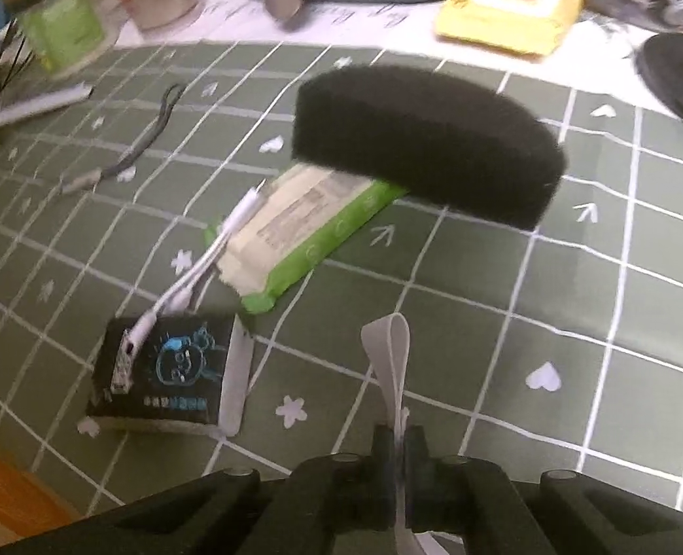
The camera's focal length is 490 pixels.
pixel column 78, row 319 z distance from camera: 10.1 in.
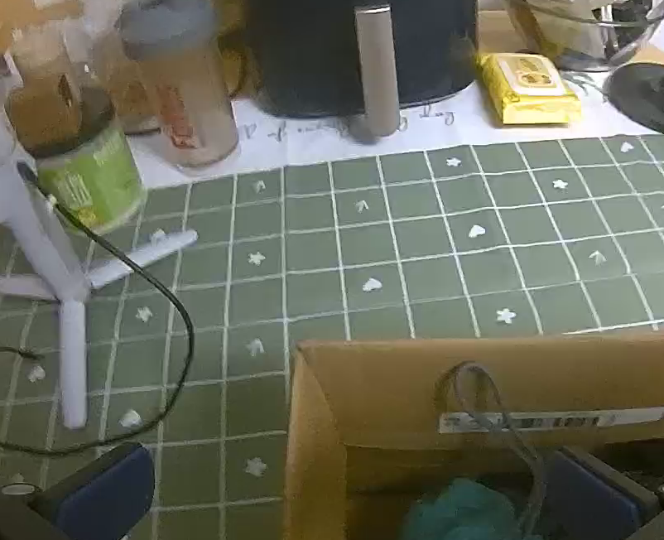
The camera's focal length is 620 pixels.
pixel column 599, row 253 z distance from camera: 19.4 in.
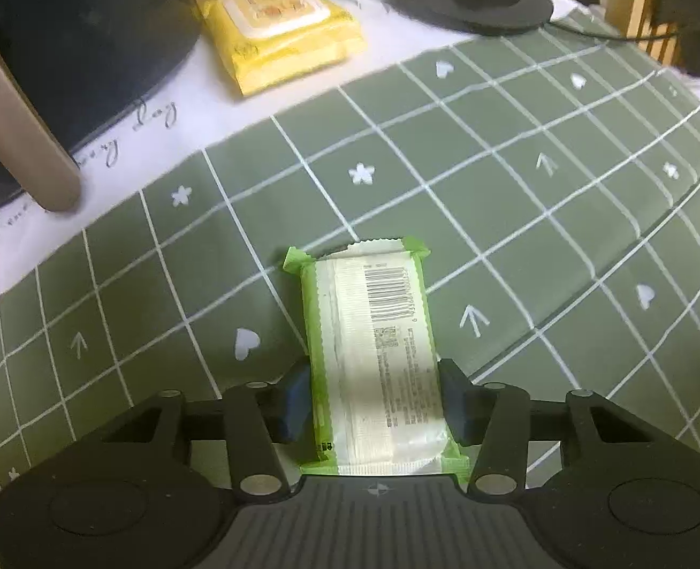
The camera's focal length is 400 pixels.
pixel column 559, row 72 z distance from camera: 9.4 in.
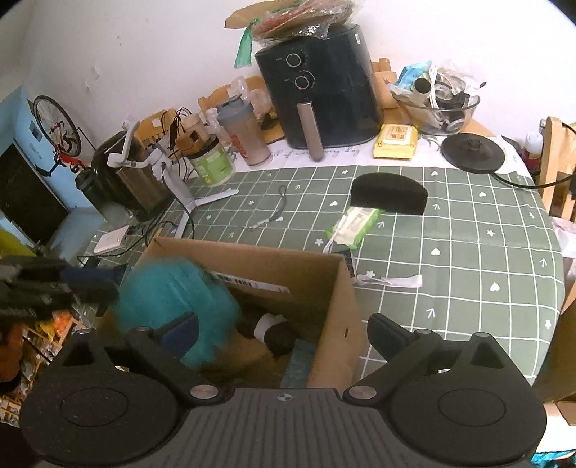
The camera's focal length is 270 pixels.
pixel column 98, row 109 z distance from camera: 52.6 in.
